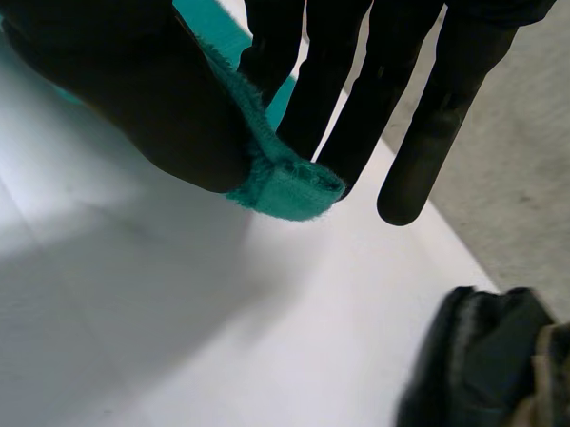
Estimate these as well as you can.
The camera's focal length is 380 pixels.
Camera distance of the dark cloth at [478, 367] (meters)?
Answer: roughly 0.235 meters
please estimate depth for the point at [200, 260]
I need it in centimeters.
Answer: roughly 18.9 centimeters
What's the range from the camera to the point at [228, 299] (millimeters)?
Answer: roughly 189 millimeters
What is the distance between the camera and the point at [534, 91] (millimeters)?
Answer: roughly 493 millimeters
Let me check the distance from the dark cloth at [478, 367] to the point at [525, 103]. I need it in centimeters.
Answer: roughly 41.4 centimeters
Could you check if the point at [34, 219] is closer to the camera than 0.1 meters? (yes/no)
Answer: no
